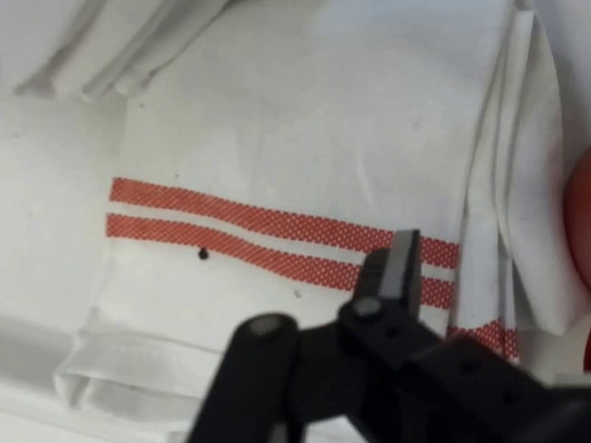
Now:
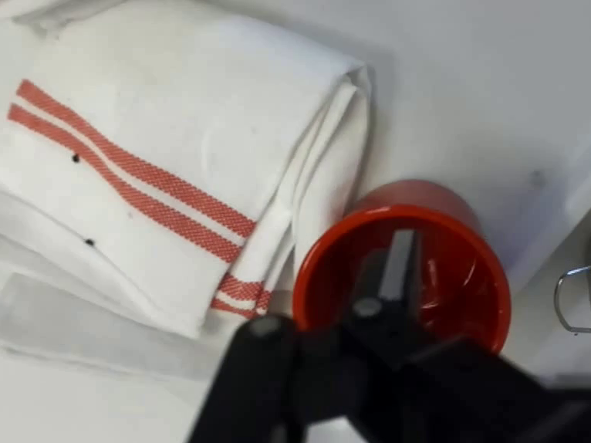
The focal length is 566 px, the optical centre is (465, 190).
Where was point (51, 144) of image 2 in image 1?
[168, 249]
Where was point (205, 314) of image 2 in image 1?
hidden
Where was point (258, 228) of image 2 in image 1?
[464, 250]
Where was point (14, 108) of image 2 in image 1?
[111, 219]
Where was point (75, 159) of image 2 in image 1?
[203, 255]
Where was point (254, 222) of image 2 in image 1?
[457, 245]
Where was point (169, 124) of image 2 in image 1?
[309, 157]
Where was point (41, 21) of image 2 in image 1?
[118, 86]
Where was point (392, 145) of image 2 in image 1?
[584, 90]
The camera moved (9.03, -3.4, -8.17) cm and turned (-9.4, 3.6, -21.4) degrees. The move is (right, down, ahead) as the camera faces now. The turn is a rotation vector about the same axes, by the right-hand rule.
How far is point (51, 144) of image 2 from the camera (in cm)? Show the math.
Match in image 1: (168, 249)
Lens distortion: small
Without the rotation = (168, 249) rotated by (9.4, -3.6, 21.4) degrees = (134, 34)
Shift in y = 34 − 144 = -110 px
Pixels from centre = 34 − 190 = -156 px
Depth = (focal length × move down − pixels from centre × move ahead) / shift = (566 × (-3.4) − (-156) × (-8.17)) / (-110) = (-1924.4 − 1274.52) / (-110) = -3198.92 / (-110) = 29.1 cm
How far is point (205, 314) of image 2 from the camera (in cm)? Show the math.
Match in image 1: hidden, so can't triangulate
Depth by eye ≈ 30.6 cm
